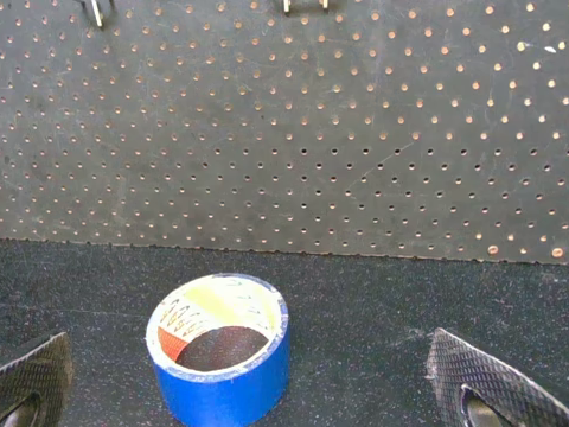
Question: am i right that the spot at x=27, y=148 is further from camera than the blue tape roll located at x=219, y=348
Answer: yes

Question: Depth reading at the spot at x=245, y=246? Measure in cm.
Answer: approximately 38.9 centimeters

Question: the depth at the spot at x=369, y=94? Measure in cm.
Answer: approximately 31.4 centimeters

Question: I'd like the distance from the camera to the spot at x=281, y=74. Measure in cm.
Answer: approximately 31.4 centimeters

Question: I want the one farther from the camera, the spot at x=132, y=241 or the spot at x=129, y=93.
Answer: the spot at x=132, y=241

